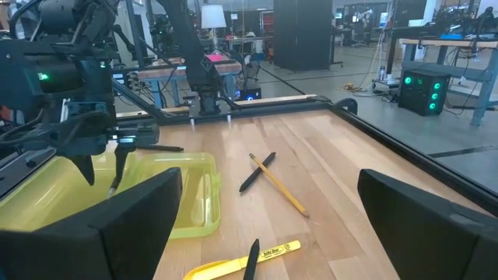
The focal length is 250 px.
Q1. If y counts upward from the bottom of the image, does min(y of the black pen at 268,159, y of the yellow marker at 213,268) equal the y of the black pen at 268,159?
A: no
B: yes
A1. A: no

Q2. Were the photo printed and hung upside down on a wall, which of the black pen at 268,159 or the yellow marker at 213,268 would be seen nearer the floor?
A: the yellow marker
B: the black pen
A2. B: the black pen

